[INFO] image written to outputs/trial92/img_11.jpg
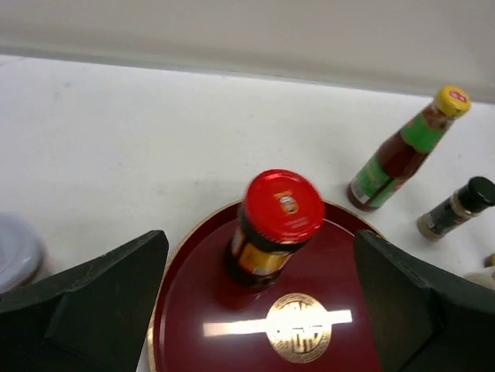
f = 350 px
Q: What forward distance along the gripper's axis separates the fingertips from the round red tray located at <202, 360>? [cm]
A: Only counting the approach direction, the round red tray located at <202, 360> is forward of the fingertip plane by 0.8 centimetres.
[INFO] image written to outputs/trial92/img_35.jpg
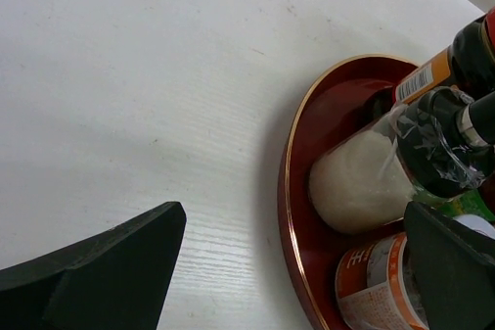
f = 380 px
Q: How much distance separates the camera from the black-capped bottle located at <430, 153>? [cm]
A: From the viewpoint of this photo, the black-capped bottle located at <430, 153> is 18.9 centimetres away.
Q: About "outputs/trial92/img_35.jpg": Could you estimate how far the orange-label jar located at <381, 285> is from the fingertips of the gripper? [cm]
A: The Euclidean distance from the gripper fingertips to the orange-label jar located at <381, 285> is 9.2 centimetres.
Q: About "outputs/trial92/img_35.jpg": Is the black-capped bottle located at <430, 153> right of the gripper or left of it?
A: In the photo, the black-capped bottle located at <430, 153> is found to the right of the gripper.
